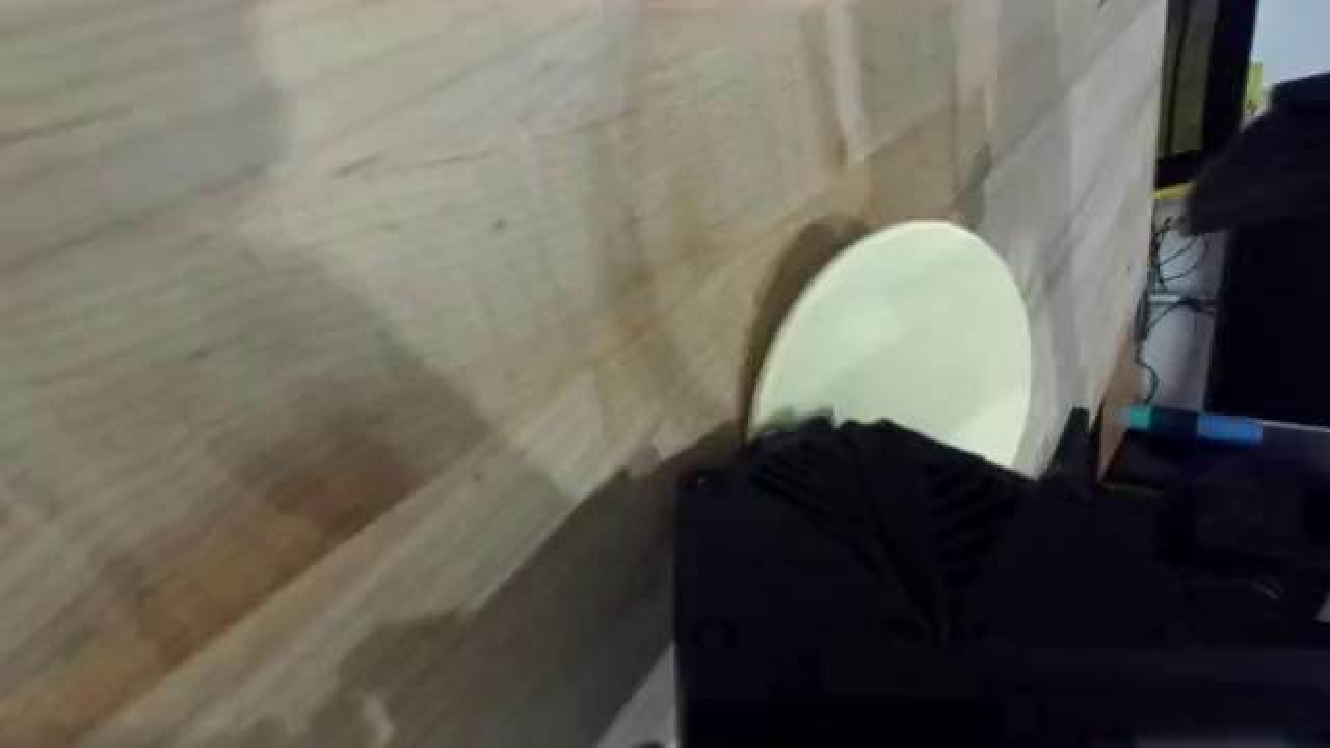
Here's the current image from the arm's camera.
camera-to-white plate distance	0.188 metres
